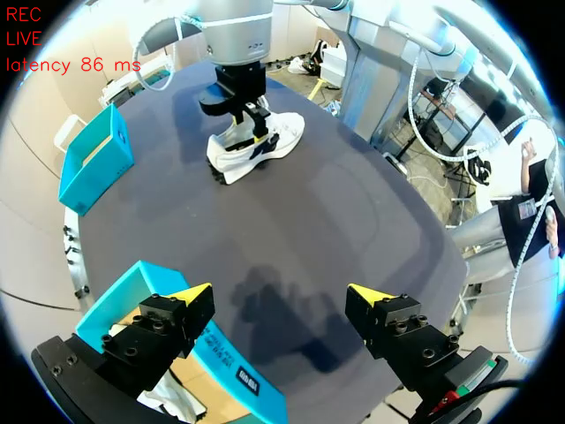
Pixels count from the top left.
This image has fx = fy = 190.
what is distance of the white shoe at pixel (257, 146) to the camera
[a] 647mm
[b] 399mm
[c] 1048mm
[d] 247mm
[b]
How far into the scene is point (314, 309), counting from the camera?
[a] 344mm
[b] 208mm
[a]
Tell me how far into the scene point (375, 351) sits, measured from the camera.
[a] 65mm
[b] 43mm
[a]
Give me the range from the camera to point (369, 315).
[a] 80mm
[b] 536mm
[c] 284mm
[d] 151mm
[a]
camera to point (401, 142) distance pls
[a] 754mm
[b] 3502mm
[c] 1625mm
[c]
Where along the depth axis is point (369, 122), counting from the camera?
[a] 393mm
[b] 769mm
[b]
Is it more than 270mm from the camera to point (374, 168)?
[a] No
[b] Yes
[b]
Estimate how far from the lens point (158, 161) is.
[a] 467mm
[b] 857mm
[a]
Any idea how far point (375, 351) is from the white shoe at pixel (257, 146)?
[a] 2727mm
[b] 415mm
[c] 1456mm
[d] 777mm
[b]
